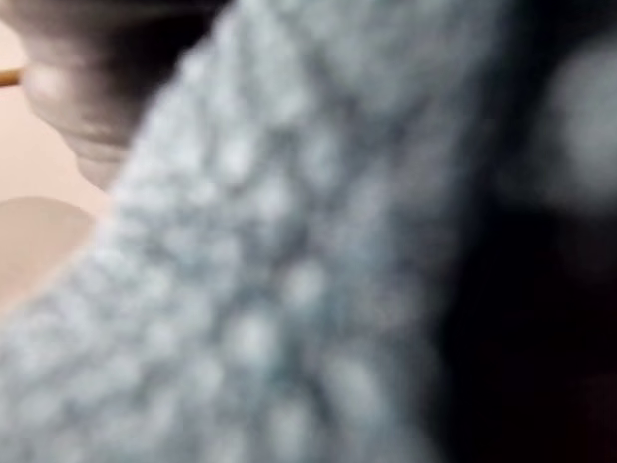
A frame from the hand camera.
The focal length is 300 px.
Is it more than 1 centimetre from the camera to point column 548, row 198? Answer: Yes.
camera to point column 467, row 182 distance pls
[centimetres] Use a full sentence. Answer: In camera coordinates, point column 467, row 182 has a depth of 2.4 centimetres.
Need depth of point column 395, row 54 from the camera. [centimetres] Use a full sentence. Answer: From the viewpoint of this photo, point column 395, row 54 is 2.6 centimetres away.
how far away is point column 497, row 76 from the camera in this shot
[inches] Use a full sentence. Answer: The range from the camera to point column 497, row 76 is 0.9 inches.
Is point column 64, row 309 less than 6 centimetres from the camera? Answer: Yes.
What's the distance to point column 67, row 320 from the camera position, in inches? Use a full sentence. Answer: Along the camera's viewing axis, point column 67, row 320 is 1.2 inches out.
